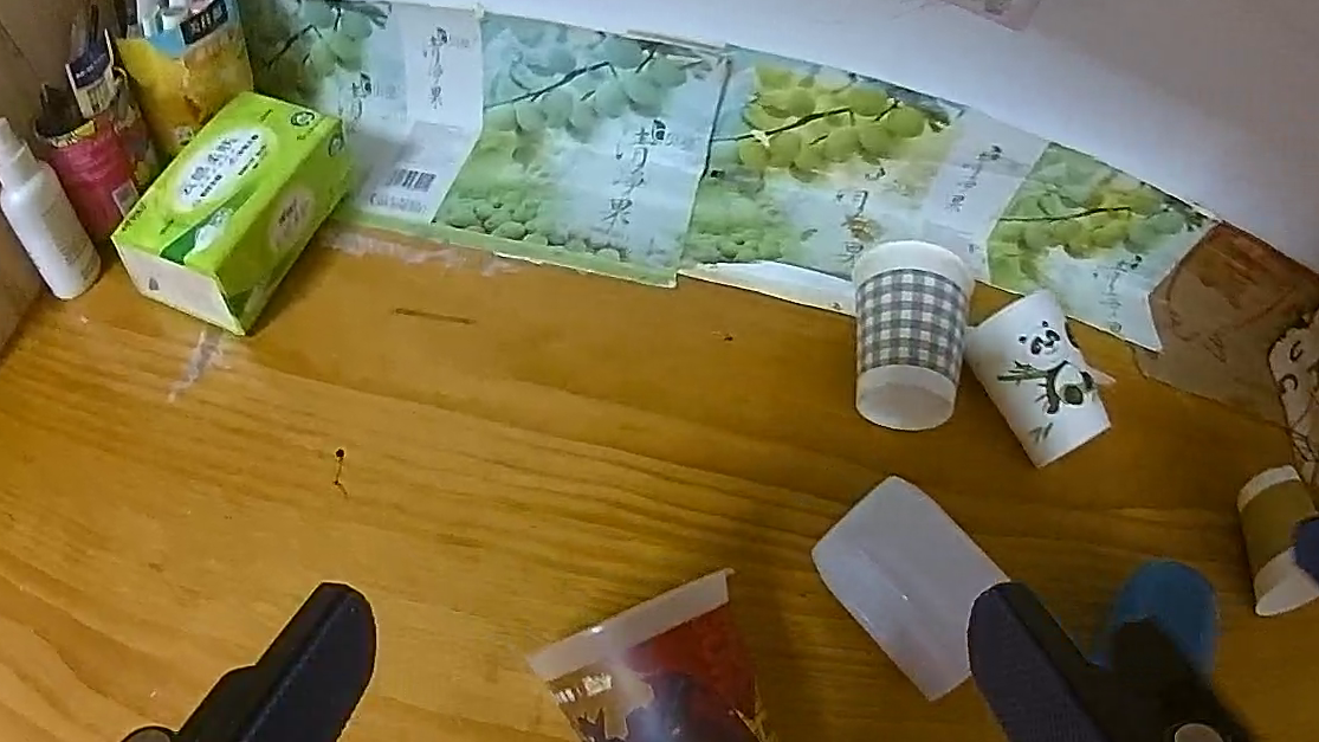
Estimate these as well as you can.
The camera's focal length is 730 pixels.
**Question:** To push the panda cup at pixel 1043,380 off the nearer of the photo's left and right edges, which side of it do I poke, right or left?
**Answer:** Left

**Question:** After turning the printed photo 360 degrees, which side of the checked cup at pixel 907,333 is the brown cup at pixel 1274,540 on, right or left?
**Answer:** Right

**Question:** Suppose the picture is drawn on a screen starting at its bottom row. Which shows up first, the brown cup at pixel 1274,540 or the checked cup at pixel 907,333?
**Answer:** The brown cup

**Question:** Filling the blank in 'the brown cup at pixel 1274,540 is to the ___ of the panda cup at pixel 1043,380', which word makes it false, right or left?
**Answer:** Left

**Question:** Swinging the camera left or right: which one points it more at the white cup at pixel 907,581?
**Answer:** Right

